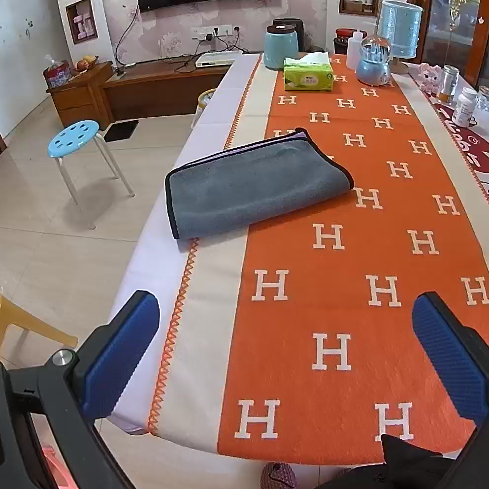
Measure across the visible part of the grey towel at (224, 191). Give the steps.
Actual size ≈ 29.8 cm
Endpoints: (166, 210), (330, 158)
Size in the image = √((330 − 166)² + (210 − 158)²) = 172 px
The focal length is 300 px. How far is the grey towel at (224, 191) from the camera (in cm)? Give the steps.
Depth = focal length × actual size / size in the image = 300 × 29.8 / 172 = 52.0 cm
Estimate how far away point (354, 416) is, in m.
0.267
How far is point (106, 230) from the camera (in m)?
1.455
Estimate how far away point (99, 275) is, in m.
1.266
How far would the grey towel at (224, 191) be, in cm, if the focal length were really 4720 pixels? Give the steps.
Depth = focal length × actual size / size in the image = 4720 × 29.8 / 172 = 817.8 cm
